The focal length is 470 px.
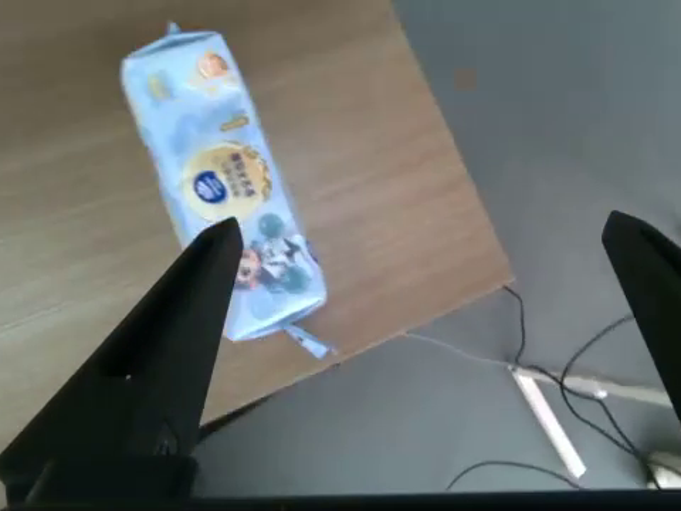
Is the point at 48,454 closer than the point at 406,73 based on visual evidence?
Yes

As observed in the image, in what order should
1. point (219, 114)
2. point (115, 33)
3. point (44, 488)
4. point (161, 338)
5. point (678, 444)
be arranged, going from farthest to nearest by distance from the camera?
point (678, 444)
point (115, 33)
point (219, 114)
point (161, 338)
point (44, 488)

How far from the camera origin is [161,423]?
0.256 feet

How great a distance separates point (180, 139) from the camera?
322 mm

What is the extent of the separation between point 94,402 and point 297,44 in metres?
0.441

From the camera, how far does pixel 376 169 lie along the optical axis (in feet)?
1.461

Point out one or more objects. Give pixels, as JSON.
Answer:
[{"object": "tissue pack", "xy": [222, 213]}]

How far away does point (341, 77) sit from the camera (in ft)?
1.490

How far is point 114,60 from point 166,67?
137 mm

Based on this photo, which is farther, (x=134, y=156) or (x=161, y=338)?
(x=134, y=156)

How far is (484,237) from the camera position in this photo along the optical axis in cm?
44.9

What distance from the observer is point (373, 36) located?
467 millimetres

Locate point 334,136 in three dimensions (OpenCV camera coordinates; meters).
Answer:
(-0.006, -0.113, 0.444)

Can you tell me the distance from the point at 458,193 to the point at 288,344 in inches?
8.55

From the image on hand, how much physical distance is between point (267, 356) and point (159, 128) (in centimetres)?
20.2

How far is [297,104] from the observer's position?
444 mm

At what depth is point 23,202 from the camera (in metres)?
0.402

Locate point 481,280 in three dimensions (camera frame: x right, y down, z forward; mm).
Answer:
(137, 24, 442)
